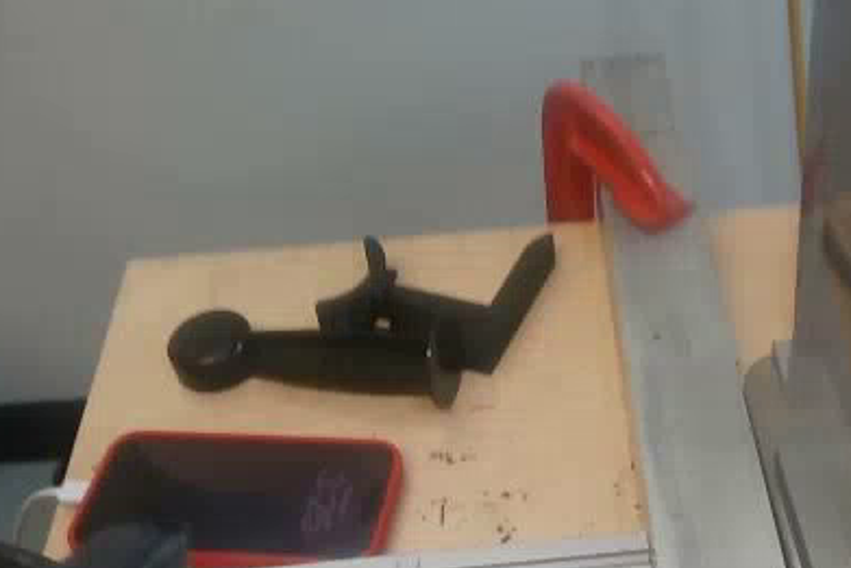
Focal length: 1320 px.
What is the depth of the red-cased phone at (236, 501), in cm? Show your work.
Real size ≈ 14.8 cm
Edge pixels: (86, 497), (395, 507)
Apparent size = √((395 − 86)² + (507 − 497)²) = 309 px
Depth = focal length × real size ÷ apparent size = 1320 × 14.8 ÷ 309 = 63.2 cm
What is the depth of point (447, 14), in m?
1.04
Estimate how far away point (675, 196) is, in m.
0.68
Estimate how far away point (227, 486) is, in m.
0.62
